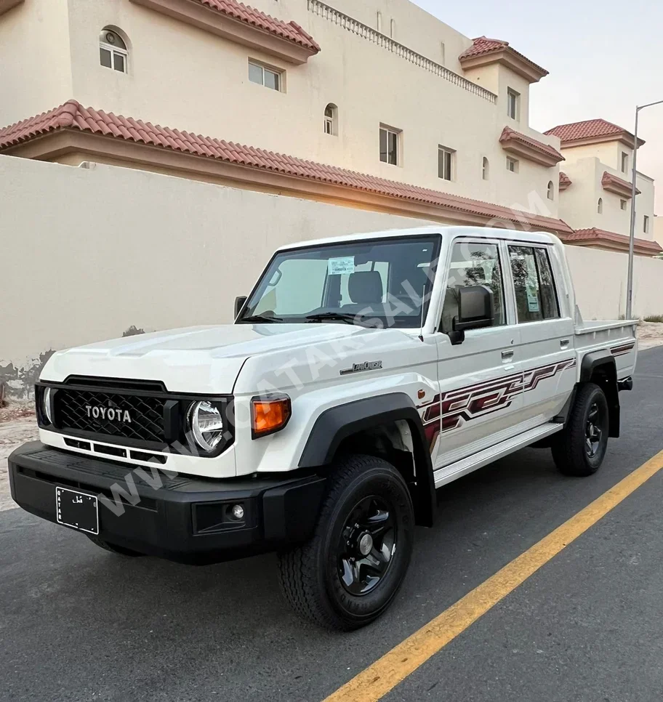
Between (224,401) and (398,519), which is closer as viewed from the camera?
(224,401)

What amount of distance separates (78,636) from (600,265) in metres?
26.1

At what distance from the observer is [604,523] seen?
166 inches

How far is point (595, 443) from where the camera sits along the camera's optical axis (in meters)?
5.33

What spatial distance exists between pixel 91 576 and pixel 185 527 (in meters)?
1.45

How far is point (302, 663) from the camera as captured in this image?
2688mm

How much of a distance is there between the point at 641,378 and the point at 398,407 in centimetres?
961

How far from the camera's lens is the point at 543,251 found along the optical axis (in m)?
4.87

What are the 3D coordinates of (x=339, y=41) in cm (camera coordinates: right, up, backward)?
(22, 829, -1709)

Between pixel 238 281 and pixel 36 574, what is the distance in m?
7.70

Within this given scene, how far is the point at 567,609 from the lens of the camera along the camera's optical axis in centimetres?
310

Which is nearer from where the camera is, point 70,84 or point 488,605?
point 488,605

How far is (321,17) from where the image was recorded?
16.5 m

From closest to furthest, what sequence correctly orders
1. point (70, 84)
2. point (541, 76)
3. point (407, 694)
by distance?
point (407, 694) < point (70, 84) < point (541, 76)

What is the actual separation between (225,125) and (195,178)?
7.21 feet

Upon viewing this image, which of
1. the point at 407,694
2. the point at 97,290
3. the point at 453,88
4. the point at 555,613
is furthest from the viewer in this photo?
the point at 453,88

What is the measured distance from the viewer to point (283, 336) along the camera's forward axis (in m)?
3.16

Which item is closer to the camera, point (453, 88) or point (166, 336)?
point (166, 336)

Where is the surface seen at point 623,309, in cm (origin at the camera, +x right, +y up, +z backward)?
(1289, 181, -2823)

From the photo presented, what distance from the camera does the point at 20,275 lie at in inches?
319

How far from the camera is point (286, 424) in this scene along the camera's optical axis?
265 cm

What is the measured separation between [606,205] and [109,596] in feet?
117

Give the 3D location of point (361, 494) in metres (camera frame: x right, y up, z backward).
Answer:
(0.14, -0.65, -2.88)
